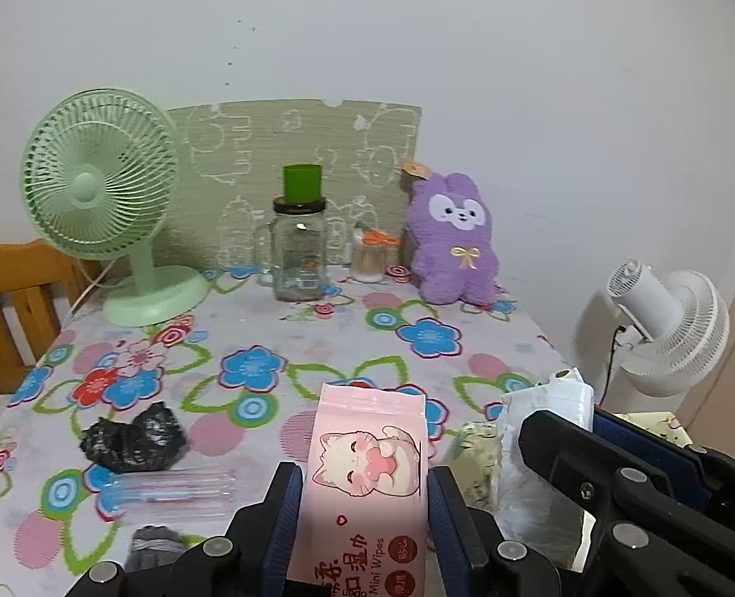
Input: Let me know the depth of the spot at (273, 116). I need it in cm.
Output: about 56.1 cm
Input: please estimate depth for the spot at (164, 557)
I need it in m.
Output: about 0.174 m
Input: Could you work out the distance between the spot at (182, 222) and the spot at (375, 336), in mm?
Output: about 393 mm
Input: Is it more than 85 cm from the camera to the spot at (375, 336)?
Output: no
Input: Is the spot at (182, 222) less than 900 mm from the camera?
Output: yes
